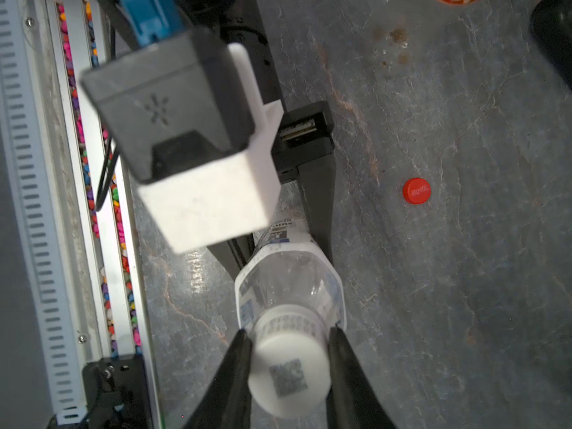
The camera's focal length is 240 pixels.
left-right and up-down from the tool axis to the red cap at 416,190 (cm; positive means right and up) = 15, -2
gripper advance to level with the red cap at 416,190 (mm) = 200
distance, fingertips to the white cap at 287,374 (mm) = 13
